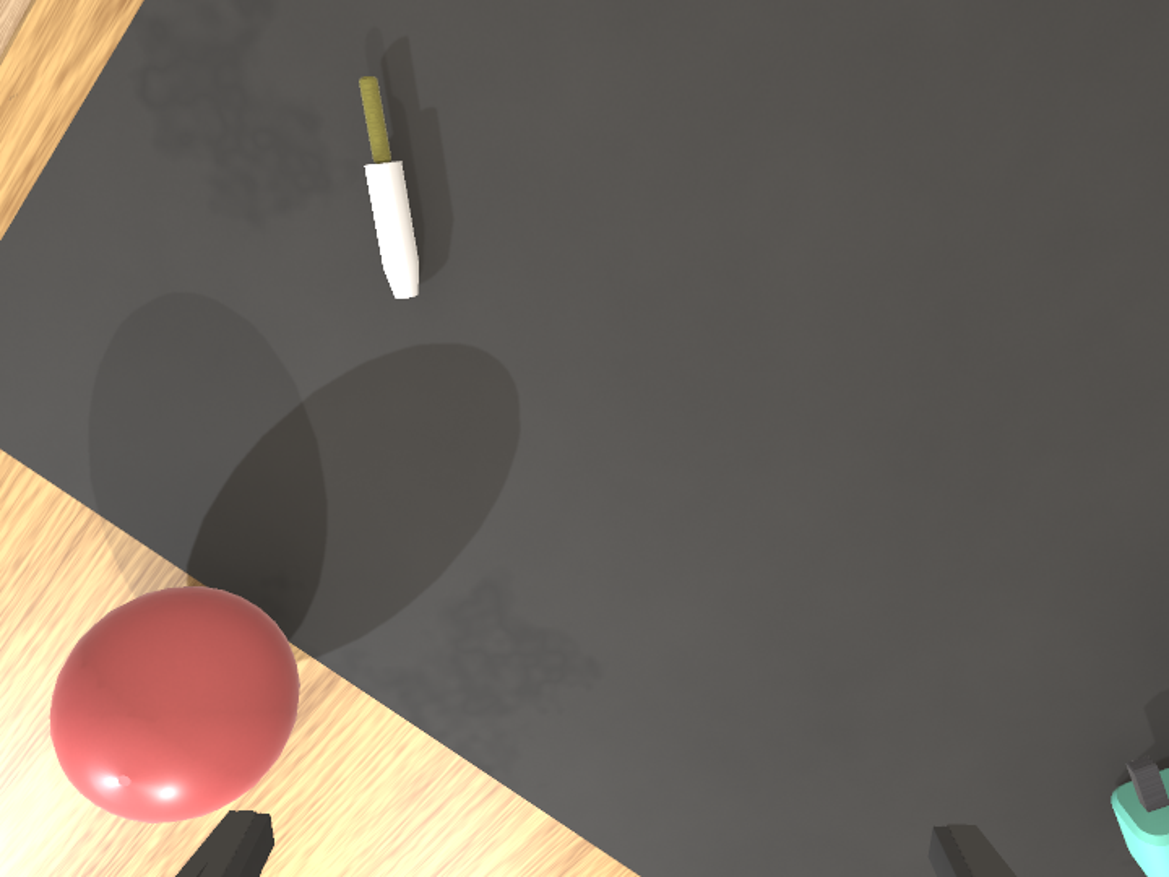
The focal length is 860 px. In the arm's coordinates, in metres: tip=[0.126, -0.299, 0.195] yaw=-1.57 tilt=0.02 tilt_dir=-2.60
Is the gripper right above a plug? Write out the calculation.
Plug: pixel (388, 200)
Spot straight below the gripper: (596, 453)
Gap right in the image: about -0.046 m
Gap up in the image: about 0.064 m
Image right, in the arm's axes = (cos(yaw), sin(yaw)) = (cos(-1.57), sin(-1.57)) = (0.001, -1.000)
Image up, in the arm's axes = (-sin(yaw), cos(yaw)) = (1.000, 0.001)
Move = gap right * image right + gap up * image up = -0.046 * (0.001, -1.000) + 0.064 * (1.000, 0.001) = (0.064, 0.046) m
New position = tip + move = (0.126, -0.299) + (0.064, 0.046) = (0.190, -0.253) m
Length of the move = sqrt(0.064^2 + 0.046^2) = 0.079 m
Lined up (within 0.02 m)? 0.079 >= 0.02, so no
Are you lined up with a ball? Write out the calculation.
Ball: pixel (174, 704)
Spot straight below the gripper: (596, 453)
Gap right in the image: about -0.093 m
Gap up in the image: about -0.040 m
Image right, in the arm's axes = (cos(yaw), sin(yaw)) = (cos(-1.57), sin(-1.57)) = (0.001, -1.000)
Image up, in the arm's axes = (-sin(yaw), cos(yaw)) = (1.000, 0.001)
Move = gap right * image right + gap up * image up = -0.093 * (0.001, -1.000) + (-0.040) * (1.000, 0.001) = (-0.040, 0.093) m
New position = tip + move = (0.126, -0.299) + (-0.040, 0.093) = (0.086, -0.206) m
Length of the move = sqrt((-0.040)^2 + 0.093^2) = 0.101 m
Lined up (within 0.02 m)? 0.101 >= 0.02, so no
